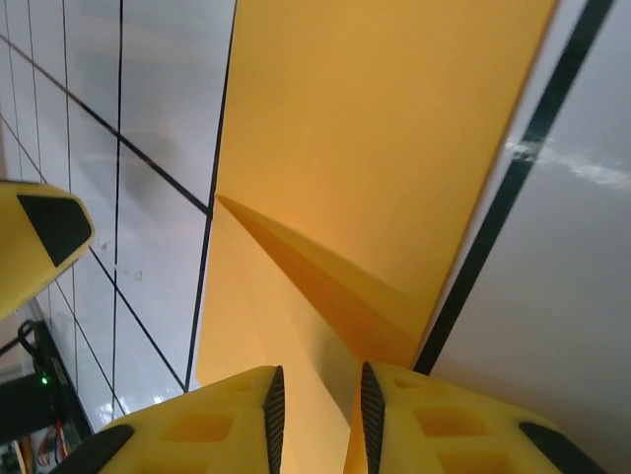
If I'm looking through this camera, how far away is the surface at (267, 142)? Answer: 122mm
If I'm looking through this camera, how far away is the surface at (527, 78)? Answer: 69mm
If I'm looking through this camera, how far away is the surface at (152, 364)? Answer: 228mm
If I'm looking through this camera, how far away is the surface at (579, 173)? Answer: 65mm
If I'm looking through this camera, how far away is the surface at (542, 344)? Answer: 73mm
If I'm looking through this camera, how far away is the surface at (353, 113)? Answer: 97mm
